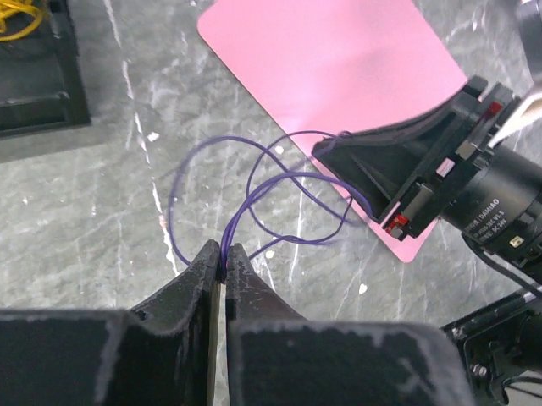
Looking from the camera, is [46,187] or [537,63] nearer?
[537,63]

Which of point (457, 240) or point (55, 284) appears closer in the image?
point (55, 284)

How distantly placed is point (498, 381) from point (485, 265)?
12.9 centimetres

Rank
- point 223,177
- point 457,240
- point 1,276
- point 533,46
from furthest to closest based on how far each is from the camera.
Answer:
point 457,240
point 223,177
point 1,276
point 533,46

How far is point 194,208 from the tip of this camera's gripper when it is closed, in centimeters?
16.1

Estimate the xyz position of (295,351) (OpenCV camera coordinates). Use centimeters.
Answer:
(0.2, 1.3, 3.2)

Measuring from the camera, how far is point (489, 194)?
21.9cm

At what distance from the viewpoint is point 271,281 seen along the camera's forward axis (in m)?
0.329

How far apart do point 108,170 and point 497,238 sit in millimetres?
268

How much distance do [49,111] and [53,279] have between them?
122mm

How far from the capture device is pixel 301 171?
13.55 inches

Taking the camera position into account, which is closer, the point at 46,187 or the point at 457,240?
the point at 46,187

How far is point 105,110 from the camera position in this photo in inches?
10.83

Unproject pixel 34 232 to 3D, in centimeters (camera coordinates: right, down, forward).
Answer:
(-17.3, 2.1, 25.2)

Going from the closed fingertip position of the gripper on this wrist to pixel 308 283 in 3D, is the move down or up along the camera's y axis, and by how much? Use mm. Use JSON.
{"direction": "down", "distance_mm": 57}

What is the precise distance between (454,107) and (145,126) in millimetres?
217

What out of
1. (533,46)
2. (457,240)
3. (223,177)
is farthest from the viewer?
(457,240)

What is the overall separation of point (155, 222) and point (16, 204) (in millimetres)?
100

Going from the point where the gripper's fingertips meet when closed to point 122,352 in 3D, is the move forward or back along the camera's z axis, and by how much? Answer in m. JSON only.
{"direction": "back", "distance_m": 0.116}

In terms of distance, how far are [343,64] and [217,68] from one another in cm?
12.9

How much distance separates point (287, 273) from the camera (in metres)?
0.335

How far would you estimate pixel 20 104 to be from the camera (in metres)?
0.214

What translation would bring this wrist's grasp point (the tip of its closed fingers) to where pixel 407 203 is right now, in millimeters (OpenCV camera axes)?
(106, -18, 95)

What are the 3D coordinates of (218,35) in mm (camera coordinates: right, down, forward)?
(-46, -145, 313)

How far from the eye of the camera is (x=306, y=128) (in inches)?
13.63

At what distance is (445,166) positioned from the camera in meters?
0.223

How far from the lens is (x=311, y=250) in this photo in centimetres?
34.6
